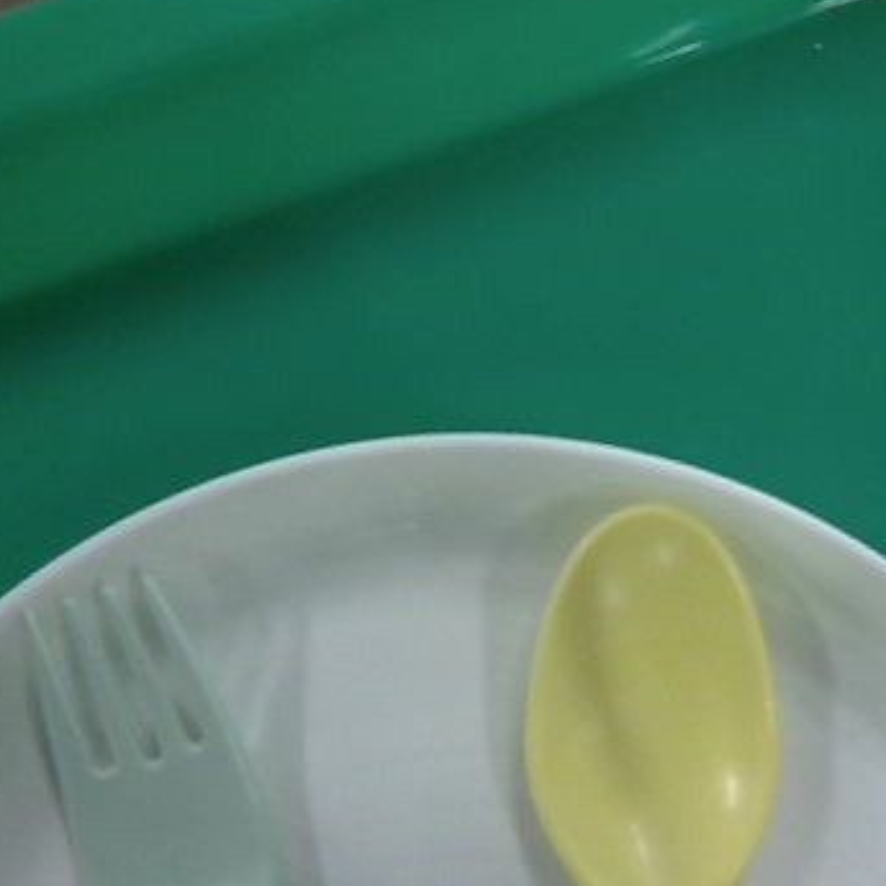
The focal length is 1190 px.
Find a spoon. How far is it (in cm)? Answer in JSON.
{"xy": [651, 738], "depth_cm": 15.7}
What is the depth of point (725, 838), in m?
0.156
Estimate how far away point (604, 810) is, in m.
0.156
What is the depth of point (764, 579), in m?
0.165
